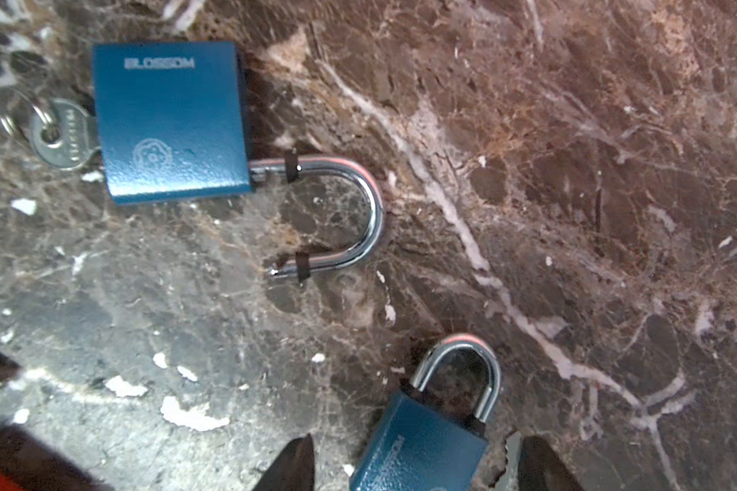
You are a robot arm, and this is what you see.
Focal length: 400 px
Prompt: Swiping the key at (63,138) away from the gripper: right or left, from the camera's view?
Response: left

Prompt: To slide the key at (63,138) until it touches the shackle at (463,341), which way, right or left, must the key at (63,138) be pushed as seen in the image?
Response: right

